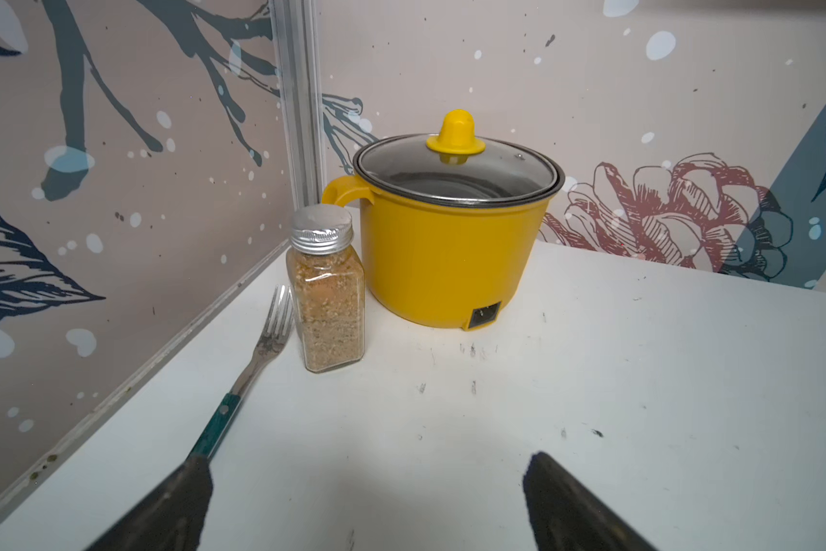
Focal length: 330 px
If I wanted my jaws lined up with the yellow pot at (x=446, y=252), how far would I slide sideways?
6.0 centimetres to the right
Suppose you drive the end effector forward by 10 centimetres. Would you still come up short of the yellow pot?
yes
